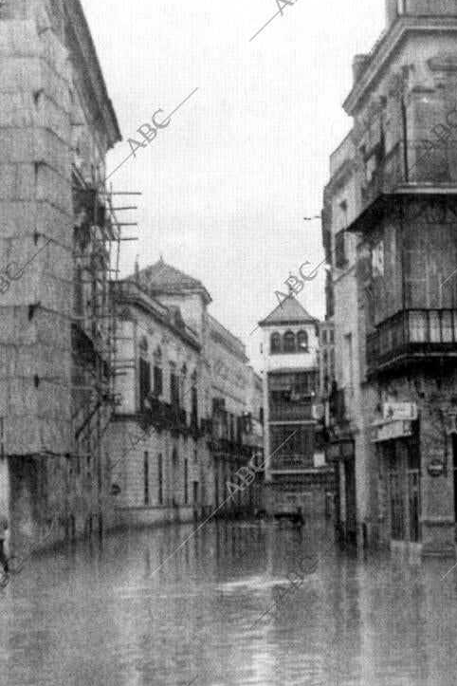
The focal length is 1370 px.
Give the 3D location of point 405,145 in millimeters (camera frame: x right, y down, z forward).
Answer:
(4064, -4532, 31579)

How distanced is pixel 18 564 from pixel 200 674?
733 inches

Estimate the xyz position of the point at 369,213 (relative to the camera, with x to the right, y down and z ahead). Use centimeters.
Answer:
(330, -302, 3219)

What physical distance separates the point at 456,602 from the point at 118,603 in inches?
187

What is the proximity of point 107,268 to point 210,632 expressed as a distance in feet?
107

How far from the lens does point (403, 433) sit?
30960 millimetres

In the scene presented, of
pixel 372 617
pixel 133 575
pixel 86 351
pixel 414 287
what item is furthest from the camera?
pixel 86 351

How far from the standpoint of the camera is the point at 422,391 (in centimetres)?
3035

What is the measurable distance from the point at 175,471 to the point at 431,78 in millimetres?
39660

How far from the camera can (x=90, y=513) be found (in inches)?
1881

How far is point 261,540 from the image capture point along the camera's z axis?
43.3 meters

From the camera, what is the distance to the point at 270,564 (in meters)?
29.3

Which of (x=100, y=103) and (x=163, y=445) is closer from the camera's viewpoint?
(x=100, y=103)

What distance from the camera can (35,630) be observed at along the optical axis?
625 inches

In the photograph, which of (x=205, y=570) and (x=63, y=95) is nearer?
(x=205, y=570)

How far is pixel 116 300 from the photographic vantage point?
178 ft

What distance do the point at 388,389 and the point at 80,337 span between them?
12.0 m

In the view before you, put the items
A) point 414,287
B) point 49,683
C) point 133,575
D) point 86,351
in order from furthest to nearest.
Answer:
point 86,351, point 414,287, point 133,575, point 49,683

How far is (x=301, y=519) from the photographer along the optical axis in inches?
2133

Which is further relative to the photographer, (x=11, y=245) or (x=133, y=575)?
(x=11, y=245)

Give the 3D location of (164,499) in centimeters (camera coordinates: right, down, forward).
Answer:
(-303, 741, 6476)

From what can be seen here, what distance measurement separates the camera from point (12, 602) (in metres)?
19.9

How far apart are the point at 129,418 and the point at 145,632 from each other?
4291cm
